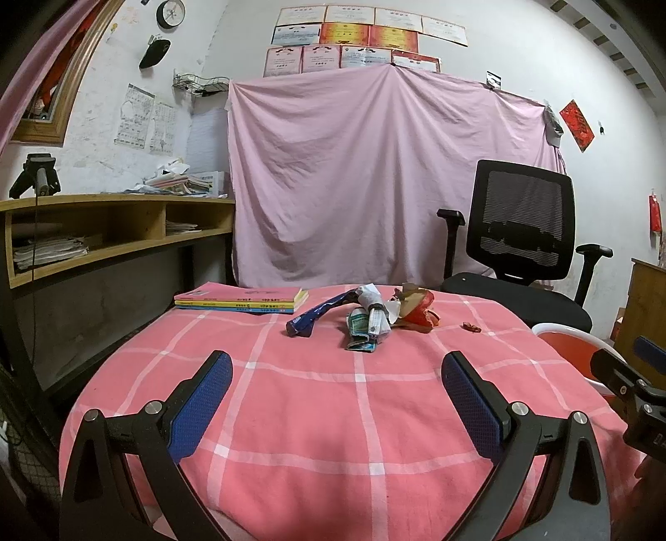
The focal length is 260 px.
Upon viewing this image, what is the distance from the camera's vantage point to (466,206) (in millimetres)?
1103

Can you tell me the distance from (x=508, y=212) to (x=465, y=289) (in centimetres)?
48.3

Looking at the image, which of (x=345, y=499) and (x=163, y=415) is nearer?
(x=163, y=415)

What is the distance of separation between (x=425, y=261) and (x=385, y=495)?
114.0 cm

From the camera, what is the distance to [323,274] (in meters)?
1.226

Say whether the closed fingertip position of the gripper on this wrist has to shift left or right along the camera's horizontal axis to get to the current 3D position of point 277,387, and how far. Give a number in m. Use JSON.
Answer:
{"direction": "left", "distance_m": 0.050}

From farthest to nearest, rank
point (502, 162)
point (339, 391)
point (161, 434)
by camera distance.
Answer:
point (502, 162)
point (339, 391)
point (161, 434)

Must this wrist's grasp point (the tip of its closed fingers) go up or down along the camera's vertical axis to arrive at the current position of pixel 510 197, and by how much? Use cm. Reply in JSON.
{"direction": "up", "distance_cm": 37.4}

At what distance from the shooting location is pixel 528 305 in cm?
56.0

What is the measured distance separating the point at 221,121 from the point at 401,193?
1010mm

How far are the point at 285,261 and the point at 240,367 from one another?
1.003 metres

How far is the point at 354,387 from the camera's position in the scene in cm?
21.6

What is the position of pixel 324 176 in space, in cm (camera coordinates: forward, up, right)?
(111.7, 48.8, -4.4)

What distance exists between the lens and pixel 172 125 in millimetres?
935

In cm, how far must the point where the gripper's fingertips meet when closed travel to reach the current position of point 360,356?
14.2

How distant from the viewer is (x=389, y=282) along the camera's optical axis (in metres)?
1.200

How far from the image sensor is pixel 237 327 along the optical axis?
0.999 ft

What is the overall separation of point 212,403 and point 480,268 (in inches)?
51.43

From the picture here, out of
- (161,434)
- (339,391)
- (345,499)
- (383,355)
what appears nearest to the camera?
(161,434)

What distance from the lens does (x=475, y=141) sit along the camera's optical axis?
1.031 m

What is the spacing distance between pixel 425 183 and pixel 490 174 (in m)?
0.322

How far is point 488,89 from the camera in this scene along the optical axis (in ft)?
3.071

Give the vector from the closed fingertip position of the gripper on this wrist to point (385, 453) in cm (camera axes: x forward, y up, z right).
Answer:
(1.6, -8.5, 3.6)

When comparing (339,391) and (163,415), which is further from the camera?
(339,391)

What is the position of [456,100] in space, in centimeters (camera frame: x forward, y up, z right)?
(97.9, 94.7, 63.7)

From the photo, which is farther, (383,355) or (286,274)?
(286,274)

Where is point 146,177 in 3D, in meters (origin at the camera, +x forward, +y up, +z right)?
(0.860, 0.472, -0.856)
